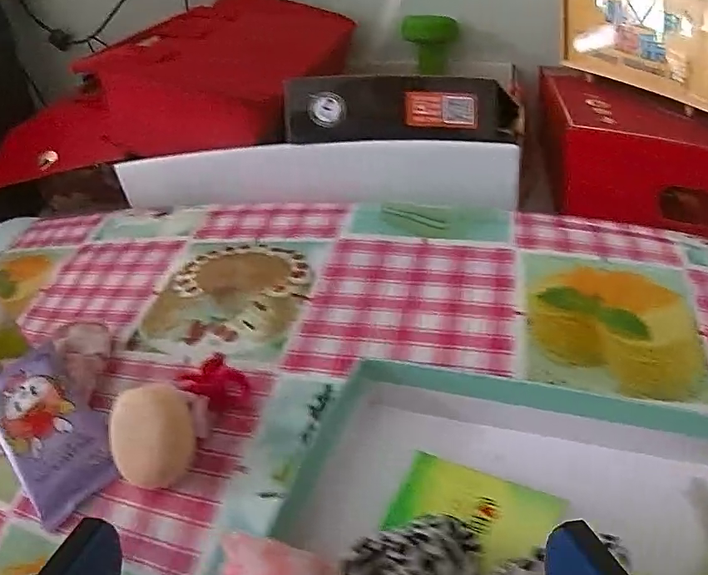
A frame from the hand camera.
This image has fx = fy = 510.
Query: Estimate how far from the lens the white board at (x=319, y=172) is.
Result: about 44.7 cm
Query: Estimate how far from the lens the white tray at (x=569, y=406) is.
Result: about 20.4 cm
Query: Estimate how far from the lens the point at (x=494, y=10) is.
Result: about 58.5 cm
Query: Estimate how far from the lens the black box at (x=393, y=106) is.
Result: about 41.3 cm
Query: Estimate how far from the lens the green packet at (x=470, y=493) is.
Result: about 17.3 cm
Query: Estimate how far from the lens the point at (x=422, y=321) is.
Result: about 28.9 cm
